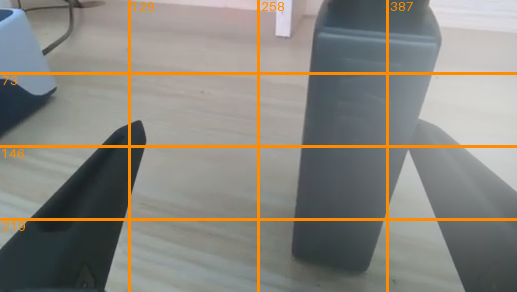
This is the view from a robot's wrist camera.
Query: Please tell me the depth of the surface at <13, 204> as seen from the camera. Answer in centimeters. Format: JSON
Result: {"value_cm": 18.3}
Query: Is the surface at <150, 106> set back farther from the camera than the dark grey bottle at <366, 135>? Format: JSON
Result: {"value": true}
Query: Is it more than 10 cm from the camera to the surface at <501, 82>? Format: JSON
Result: {"value": true}
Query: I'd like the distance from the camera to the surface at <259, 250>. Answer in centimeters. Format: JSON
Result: {"value_cm": 15.6}
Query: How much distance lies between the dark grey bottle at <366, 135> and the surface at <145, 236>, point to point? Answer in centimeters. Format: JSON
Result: {"value_cm": 11.5}
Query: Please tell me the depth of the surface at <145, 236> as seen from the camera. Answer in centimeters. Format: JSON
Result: {"value_cm": 16.3}
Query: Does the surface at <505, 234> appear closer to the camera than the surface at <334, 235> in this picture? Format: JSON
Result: {"value": true}
